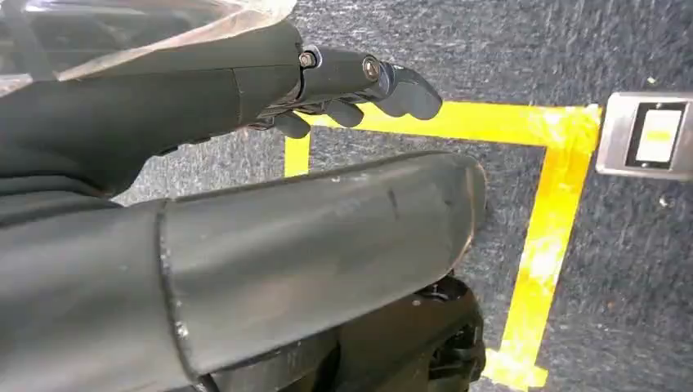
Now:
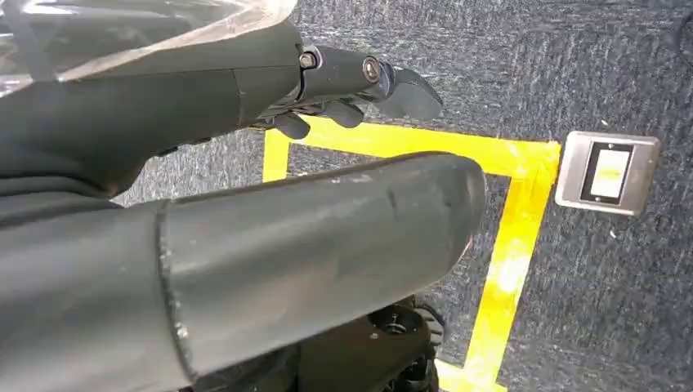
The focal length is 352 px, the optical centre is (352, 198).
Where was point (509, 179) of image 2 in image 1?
[544, 149]
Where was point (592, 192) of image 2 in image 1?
[639, 157]
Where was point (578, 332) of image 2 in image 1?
[625, 310]
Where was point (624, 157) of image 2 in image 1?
[675, 116]
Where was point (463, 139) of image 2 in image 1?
[493, 109]
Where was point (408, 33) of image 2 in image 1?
[431, 1]
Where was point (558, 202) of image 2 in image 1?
[600, 170]
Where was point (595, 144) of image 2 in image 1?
[641, 104]
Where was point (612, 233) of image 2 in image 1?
[662, 202]
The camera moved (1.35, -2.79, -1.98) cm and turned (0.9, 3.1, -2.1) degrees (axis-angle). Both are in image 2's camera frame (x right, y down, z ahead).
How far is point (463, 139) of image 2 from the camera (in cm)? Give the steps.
Same point in image 1: (493, 109)
Lens distortion: small
Without the rotation = (493, 109) rotated by (-0.9, -3.1, 2.1) degrees = (474, 121)
Disparity in y = 121 - 139 = -18 px
Pixels from centre = 121 - 198 = -77 px
Depth = (focal length * move down - pixels from centre * move ahead) / disparity = (352 * (-2.79) - (-77) * (-1.98)) / (-18) = (-982.08 - 152.46) / (-18) = -1134.54 / (-18) = 63.0 cm
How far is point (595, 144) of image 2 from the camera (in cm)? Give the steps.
Same point in image 1: (641, 104)
Lens distortion: small
Without the rotation = (641, 104) rotated by (-0.9, -3.1, 2.1) degrees = (612, 123)
Disparity in y = 123 - 144 = -21 px
Pixels from centre = 123 - 198 = -75 px
Depth = (focal length * move down - pixels from centre * move ahead) / disparity = (352 * (-2.79) - (-75) * (-1.98)) / (-21) = (-982.08 - 148.5) / (-21) = -1130.58 / (-21) = 53.8 cm
